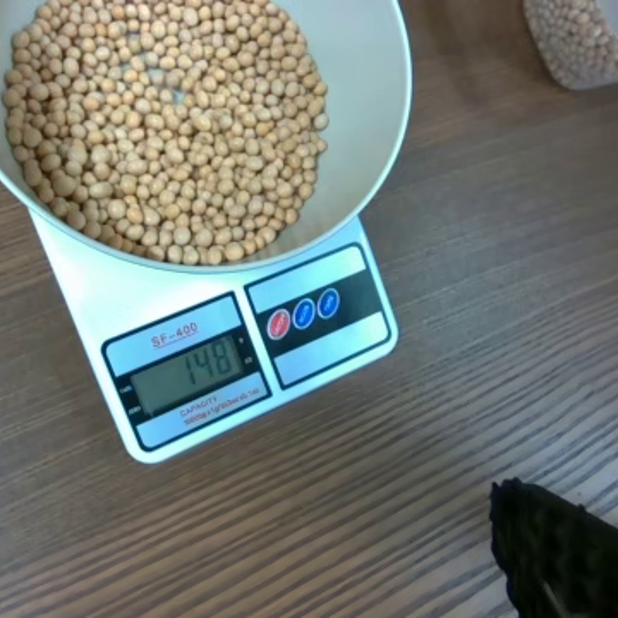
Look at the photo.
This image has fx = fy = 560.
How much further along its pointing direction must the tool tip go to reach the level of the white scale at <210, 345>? The white scale at <210, 345> is 161 mm ahead.
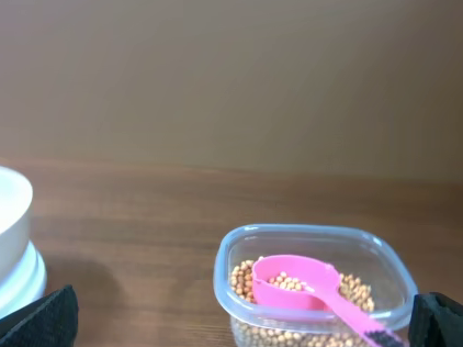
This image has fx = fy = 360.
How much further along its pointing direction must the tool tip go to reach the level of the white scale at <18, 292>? The white scale at <18, 292> is 155 mm ahead.
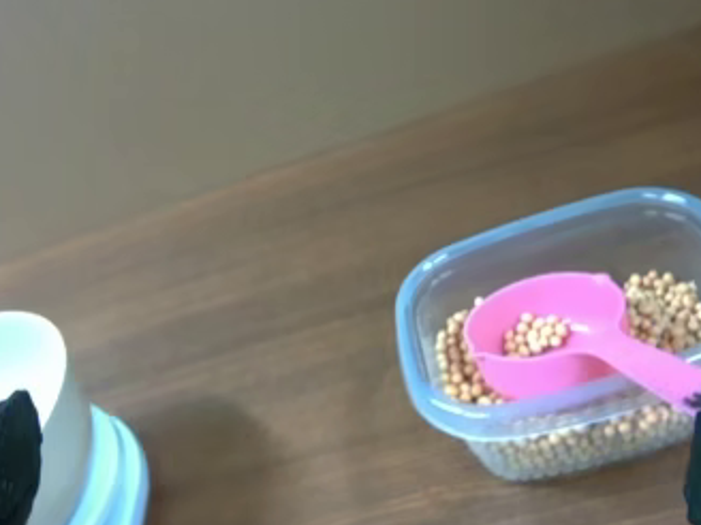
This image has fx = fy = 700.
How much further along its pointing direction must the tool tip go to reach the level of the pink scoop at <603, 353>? The pink scoop at <603, 353> is 149 mm ahead.
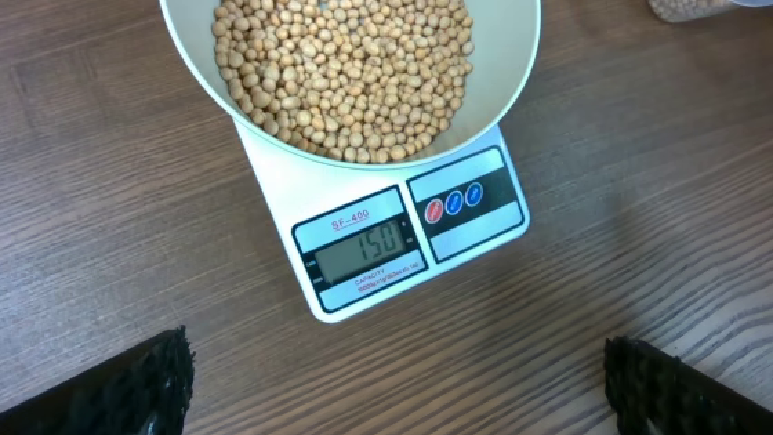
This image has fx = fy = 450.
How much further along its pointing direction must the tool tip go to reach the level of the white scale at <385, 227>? The white scale at <385, 227> is 163 mm ahead.
